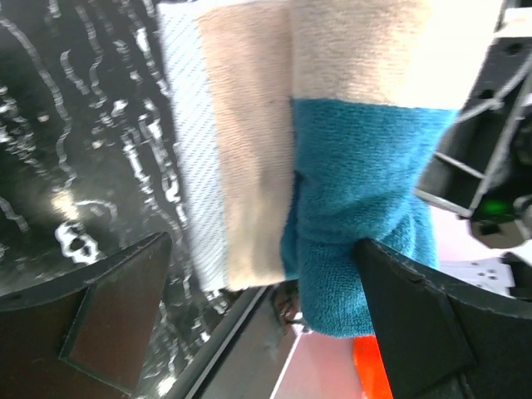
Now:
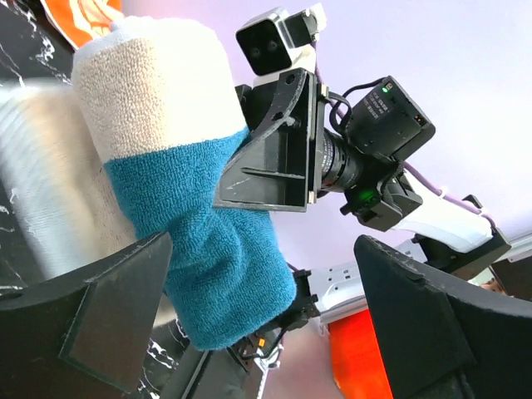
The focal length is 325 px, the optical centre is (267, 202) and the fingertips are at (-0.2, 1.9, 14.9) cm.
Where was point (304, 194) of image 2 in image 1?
[474, 196]
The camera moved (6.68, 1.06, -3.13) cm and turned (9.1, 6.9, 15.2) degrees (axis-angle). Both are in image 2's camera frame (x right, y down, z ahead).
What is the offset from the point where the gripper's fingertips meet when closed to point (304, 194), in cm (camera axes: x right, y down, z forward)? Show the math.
Match in image 1: (474, 196)
Lens distortion: small
With the camera's turn undone = (474, 196) rotated by (-9.1, -6.9, -15.2) degrees = (421, 200)
Disparity in x = 421 - 304 = 117 px
Pixels from centre = 421 - 267 = 154 px
Depth = (focal length * move right - pixels from centre * move ahead) / disparity = (325 * 6.68 - 154 * (-3.13)) / 117 = (2171 - (-482.02)) / 117 = 2653.02 / 117 = 22.7 cm
Right of the camera = (x - centre x) * depth / focal length = (304 - 267) * 22.7 / 325 = 2.6 cm
Down from the camera = (y - centre y) * depth / focal length = (194 - 202) * 22.7 / 325 = -0.6 cm
From the fingertips = (right, down, depth) - fingertips = (2.6, -0.6, 22.7) - (-0.2, 1.9, 14.9) = (2.8, -2.5, 7.8) cm
Between the fingers? no
